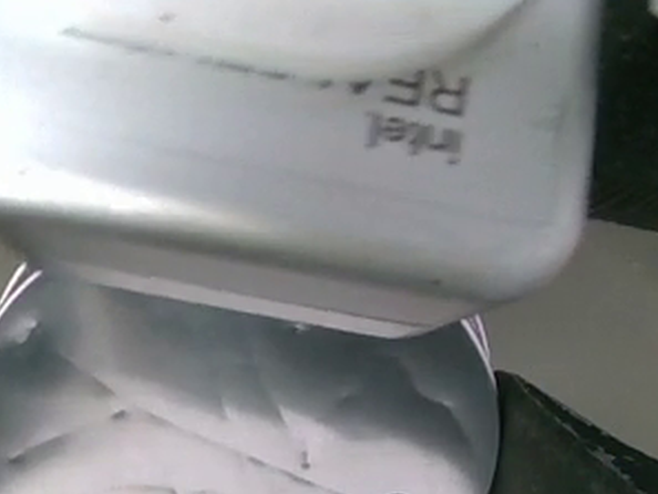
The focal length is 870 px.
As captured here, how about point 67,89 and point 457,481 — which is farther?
point 457,481

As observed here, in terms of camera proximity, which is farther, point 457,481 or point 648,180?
point 457,481

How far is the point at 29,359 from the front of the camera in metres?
0.126

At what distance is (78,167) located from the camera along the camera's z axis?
49 millimetres

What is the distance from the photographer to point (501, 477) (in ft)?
0.451

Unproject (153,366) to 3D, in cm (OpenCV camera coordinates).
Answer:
(-2.6, 1.8, 12.7)

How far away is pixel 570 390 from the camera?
0.255m

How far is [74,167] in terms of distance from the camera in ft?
0.159

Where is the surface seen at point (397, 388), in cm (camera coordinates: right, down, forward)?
(1.0, 2.1, 13.2)

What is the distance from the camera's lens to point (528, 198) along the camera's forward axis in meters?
0.052

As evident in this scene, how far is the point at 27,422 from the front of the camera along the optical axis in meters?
0.129

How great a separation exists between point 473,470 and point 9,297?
0.250ft

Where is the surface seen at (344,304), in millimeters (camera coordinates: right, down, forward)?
(1, 4, 61)

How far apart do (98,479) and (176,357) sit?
25mm

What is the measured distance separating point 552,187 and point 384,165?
0.010m

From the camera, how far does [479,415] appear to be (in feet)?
0.443

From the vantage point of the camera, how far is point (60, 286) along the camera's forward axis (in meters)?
0.122

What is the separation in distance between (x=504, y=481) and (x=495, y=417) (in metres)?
0.010

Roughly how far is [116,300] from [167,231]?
7.5cm

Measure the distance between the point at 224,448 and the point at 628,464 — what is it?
58 mm

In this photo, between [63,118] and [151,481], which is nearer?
[63,118]
